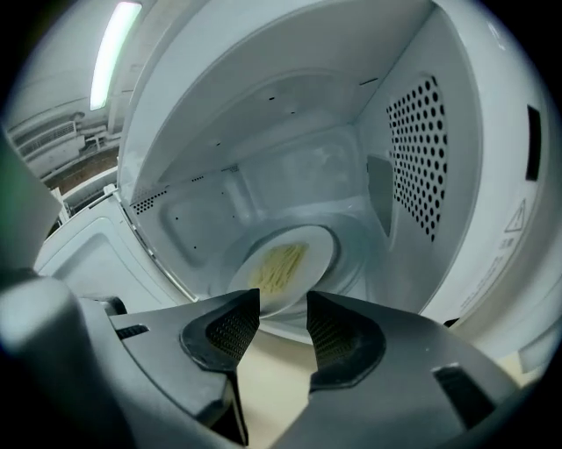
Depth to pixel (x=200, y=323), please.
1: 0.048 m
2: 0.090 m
1
